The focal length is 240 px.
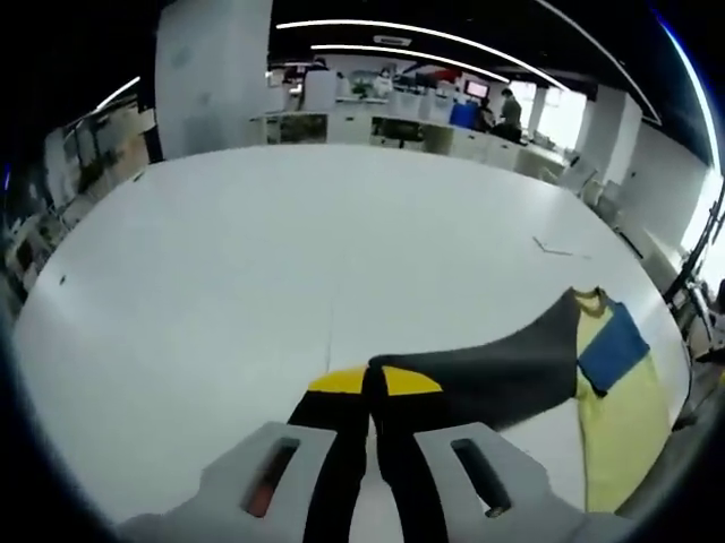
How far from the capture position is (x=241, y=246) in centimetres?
36.3

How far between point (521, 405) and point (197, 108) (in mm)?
2786

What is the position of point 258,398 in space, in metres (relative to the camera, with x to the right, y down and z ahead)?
(-0.115, 0.134, 0.195)

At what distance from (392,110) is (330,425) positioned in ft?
7.89

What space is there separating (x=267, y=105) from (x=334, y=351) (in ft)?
7.89

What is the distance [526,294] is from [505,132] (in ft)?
8.73

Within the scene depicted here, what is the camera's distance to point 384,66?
4.58m

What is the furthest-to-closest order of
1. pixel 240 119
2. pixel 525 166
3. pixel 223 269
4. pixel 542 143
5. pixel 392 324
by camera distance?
1. pixel 542 143
2. pixel 525 166
3. pixel 240 119
4. pixel 223 269
5. pixel 392 324

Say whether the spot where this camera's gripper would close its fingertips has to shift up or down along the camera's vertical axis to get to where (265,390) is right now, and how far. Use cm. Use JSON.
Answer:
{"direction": "down", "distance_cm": 7.7}

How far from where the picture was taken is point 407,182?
0.61m

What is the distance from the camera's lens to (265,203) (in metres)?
0.47

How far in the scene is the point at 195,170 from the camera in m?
0.65

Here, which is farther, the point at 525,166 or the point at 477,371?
the point at 525,166

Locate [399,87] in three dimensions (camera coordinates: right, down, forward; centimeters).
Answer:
(65.9, -441.1, 471.3)

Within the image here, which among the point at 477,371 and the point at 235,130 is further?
the point at 235,130

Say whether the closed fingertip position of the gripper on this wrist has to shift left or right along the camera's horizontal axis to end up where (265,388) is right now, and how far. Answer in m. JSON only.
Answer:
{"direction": "left", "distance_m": 0.107}

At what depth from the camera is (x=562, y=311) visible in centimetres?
31.3

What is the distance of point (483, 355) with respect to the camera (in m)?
0.25

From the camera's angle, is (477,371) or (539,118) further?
(539,118)

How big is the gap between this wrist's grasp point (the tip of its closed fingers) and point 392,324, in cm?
16.3

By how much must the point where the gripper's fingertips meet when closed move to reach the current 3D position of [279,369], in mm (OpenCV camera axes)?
(-96, 59, 99)

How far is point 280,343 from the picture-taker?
247 millimetres

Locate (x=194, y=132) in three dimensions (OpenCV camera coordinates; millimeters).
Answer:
(-1729, -1290, 1567)

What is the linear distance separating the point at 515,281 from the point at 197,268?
53.4cm

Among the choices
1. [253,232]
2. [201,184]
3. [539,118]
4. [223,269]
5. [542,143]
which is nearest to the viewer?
[223,269]

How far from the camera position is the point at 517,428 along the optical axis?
7.23 inches

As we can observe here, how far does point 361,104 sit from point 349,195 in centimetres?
245.9
